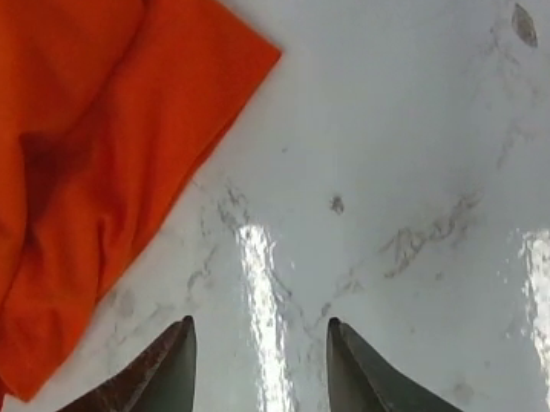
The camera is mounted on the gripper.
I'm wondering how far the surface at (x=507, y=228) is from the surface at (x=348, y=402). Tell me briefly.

Around 0.108 m.

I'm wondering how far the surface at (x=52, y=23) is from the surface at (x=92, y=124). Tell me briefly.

Around 0.039 m.

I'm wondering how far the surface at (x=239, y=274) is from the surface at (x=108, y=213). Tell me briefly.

Around 0.053 m.

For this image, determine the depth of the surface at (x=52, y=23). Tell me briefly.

Estimated at 0.194 m.

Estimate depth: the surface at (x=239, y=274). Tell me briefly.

About 0.223 m.

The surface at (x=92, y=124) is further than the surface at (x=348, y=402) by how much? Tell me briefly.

My estimate is 0.112 m.

